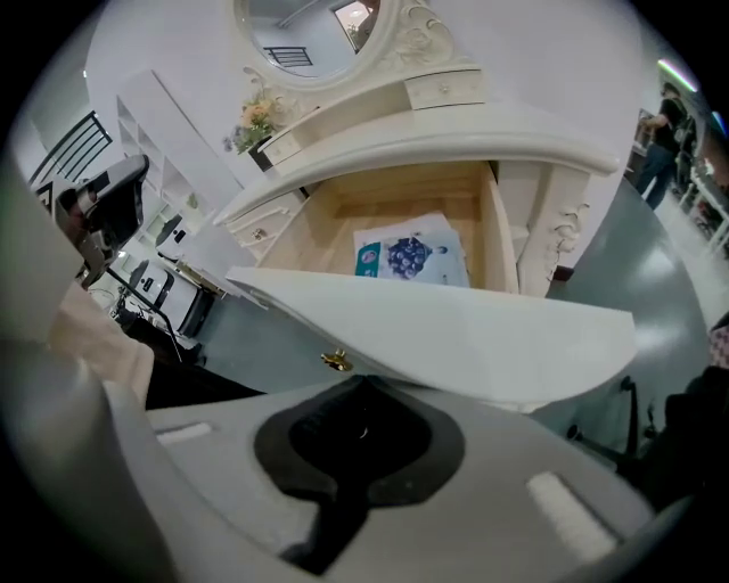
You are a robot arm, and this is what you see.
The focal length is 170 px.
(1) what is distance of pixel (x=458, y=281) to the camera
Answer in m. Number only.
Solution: 0.199
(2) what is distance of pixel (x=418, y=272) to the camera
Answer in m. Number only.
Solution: 0.224
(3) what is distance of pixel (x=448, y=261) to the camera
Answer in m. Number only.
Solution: 0.218
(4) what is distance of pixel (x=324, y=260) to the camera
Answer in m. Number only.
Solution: 0.321
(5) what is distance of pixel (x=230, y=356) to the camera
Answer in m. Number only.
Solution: 1.197
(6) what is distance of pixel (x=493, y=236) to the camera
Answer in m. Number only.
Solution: 0.147
